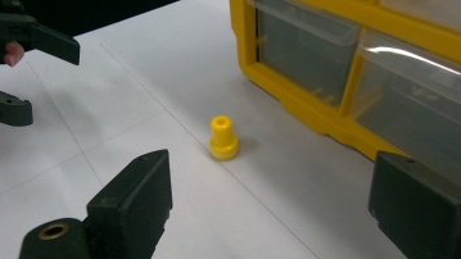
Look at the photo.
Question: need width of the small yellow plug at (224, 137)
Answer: Best guess: 25 millimeters.

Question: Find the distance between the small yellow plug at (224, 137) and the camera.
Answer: It's roughly 235 millimeters from the lens.

